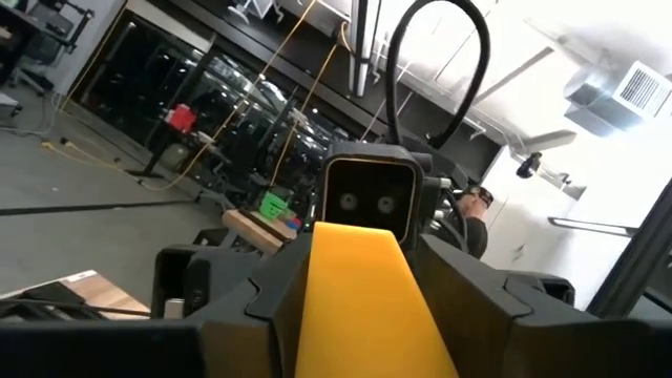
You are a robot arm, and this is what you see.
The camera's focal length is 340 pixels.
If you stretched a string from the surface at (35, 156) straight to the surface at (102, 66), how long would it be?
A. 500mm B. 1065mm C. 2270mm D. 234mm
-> C
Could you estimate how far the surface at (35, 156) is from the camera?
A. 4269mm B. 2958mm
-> B
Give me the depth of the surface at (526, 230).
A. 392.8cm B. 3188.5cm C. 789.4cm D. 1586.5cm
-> A
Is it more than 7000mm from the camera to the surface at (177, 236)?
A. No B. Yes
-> A
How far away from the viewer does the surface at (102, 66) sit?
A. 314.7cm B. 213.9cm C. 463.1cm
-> C
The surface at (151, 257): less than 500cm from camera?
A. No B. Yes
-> B
